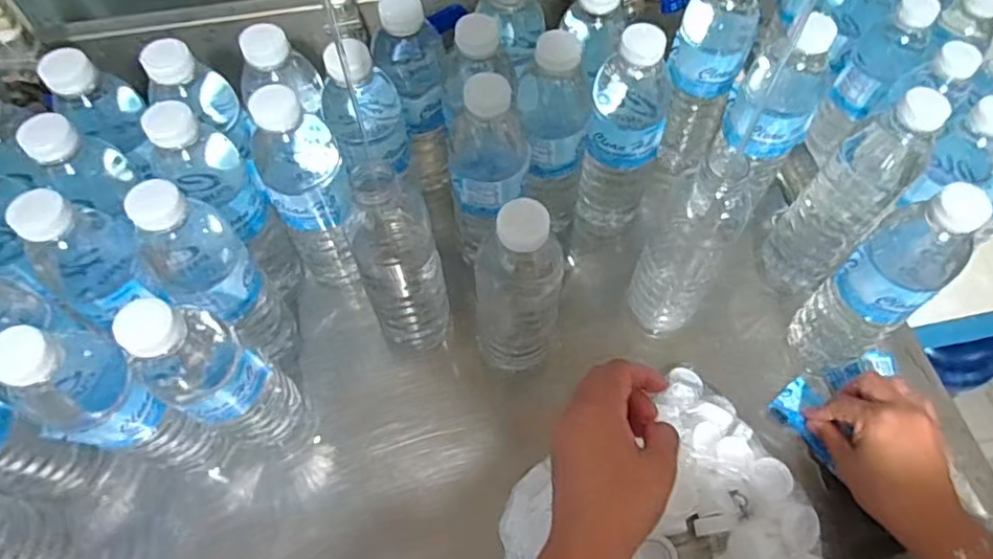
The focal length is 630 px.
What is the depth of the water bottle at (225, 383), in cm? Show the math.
Opposite edges: (119, 312), (311, 439)
Actual size ≈ 15.9 cm
Size in pixels = √((311 - 119)² + (439 - 312)²) = 230 px
Depth = focal length × actual size / size in pixels = 630 × 15.9 / 230 = 43.6 cm
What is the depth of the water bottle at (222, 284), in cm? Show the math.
Opposite edges: (128, 192), (295, 359)
Actual size ≈ 17.6 cm
Size in pixels = √((295 - 128)² + (359 - 192)²) = 236 px
Depth = focal length × actual size / size in pixels = 630 × 17.6 / 236 = 47.0 cm
